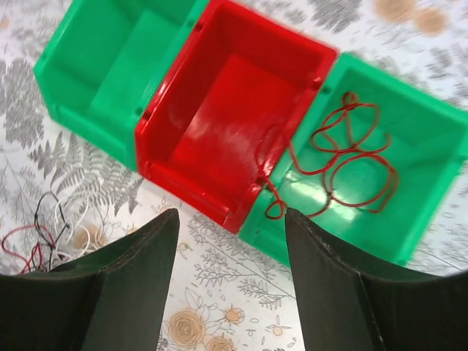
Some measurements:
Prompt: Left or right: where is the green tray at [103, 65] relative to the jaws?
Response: left

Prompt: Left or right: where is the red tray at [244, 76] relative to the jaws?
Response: right

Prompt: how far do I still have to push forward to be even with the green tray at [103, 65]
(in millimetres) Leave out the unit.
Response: 228

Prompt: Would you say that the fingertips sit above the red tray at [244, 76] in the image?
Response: no

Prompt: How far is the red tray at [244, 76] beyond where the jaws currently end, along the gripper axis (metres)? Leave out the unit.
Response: 0.208

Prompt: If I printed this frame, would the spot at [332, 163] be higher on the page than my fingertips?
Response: yes

